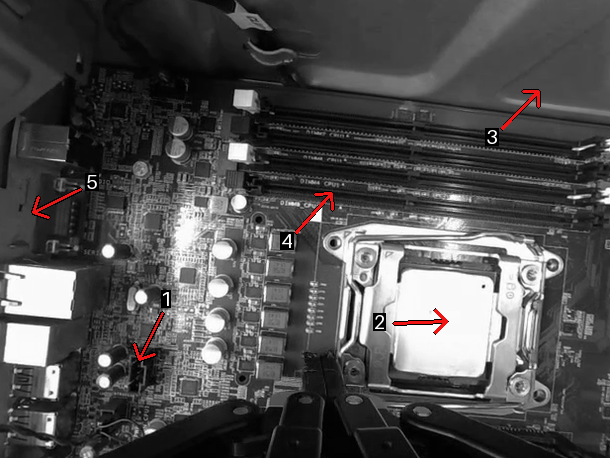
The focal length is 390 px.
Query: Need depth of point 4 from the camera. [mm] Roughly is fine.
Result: ~165 mm
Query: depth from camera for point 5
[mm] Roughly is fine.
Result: ~145 mm
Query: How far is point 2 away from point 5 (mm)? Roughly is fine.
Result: ~167 mm
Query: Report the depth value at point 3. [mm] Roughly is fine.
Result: ~152 mm
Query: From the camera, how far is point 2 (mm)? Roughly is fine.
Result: ~159 mm
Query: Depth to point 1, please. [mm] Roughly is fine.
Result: ~152 mm
